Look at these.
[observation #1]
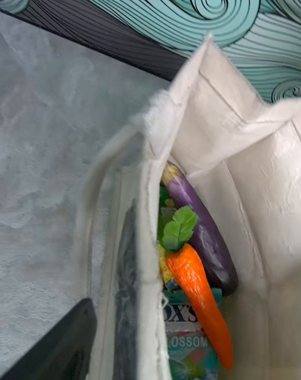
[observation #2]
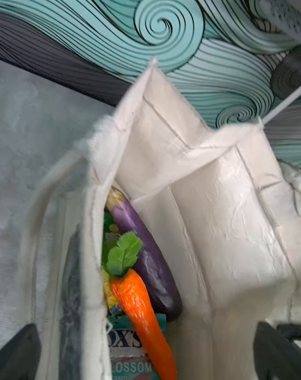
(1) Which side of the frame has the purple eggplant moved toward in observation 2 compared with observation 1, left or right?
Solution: left
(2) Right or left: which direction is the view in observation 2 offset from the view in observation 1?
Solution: right
